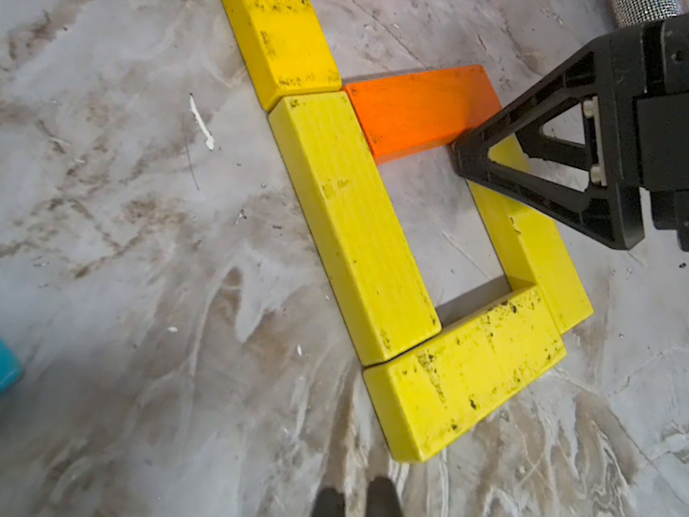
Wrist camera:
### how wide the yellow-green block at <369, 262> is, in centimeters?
3.0

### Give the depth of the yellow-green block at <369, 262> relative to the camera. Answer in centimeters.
17.2

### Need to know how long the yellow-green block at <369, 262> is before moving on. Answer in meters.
0.087

